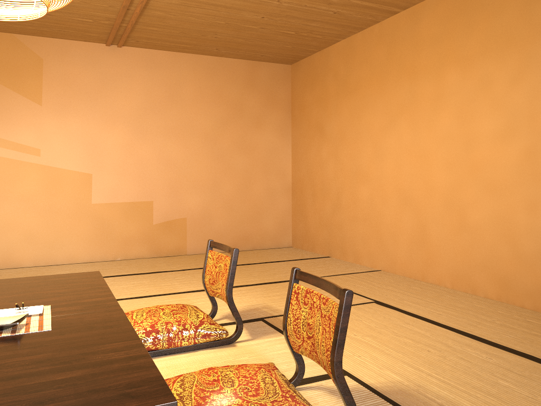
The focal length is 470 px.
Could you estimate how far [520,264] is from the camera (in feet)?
11.1

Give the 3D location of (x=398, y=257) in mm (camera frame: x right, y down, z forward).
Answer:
(1247, 441, 4558)

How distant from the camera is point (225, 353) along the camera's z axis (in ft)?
8.26

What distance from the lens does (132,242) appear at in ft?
18.4

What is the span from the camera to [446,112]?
13.0 ft

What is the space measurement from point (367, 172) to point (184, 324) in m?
3.02

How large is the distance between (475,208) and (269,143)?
3202mm

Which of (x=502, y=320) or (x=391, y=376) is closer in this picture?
(x=391, y=376)

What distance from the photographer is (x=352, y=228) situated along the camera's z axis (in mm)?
5233

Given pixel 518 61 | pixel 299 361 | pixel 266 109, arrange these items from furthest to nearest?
1. pixel 266 109
2. pixel 518 61
3. pixel 299 361

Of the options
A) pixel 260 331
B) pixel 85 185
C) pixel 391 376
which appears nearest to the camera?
pixel 391 376

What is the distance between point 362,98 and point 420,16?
3.39ft

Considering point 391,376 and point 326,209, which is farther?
point 326,209

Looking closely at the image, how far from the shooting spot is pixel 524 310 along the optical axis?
10.8 feet

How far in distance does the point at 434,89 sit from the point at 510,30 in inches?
30.9

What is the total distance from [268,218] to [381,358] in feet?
13.3

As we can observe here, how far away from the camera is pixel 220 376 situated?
1.82 metres

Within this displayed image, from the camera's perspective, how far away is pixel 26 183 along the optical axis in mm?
5096

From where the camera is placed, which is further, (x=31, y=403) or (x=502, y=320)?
(x=502, y=320)

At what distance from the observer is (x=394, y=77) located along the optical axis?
14.8 ft

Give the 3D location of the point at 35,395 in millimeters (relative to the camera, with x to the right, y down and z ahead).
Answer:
(-628, 489, 1253)

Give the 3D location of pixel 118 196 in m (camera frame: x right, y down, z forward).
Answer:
(-1.80, -0.18, 5.52)

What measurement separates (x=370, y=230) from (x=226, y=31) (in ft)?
8.49
